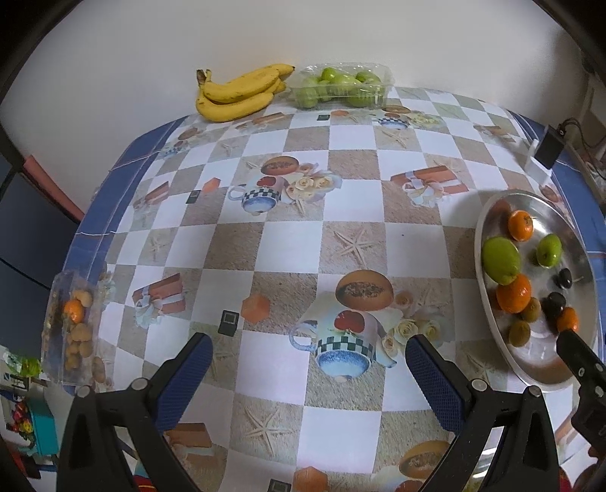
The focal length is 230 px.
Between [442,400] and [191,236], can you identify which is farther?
[191,236]

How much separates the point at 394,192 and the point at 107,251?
18.76 inches

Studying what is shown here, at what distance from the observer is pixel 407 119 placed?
0.31m

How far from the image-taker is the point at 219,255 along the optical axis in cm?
25.6

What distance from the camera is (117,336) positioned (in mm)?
236

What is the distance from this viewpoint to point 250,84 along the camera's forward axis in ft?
1.12

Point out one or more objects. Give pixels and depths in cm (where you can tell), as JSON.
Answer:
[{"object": "bowl", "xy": [492, 322], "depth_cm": 14.4}, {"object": "orange", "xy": [74, 308]}]

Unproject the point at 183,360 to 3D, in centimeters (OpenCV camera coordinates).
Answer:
(-5.0, 3.8, 8.0)

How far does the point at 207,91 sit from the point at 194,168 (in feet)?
0.65

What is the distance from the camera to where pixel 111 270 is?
0.29 metres

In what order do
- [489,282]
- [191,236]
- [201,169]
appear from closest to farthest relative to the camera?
[489,282], [191,236], [201,169]

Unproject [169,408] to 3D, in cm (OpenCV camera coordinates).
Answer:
(-5.0, 5.2, 6.2)

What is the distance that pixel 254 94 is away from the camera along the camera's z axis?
359 mm

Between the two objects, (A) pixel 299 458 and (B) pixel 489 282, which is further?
(B) pixel 489 282

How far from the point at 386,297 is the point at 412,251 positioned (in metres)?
0.06

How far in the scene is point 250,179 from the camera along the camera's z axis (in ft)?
0.97

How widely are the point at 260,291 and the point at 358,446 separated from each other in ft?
0.57

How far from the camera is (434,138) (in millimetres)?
281
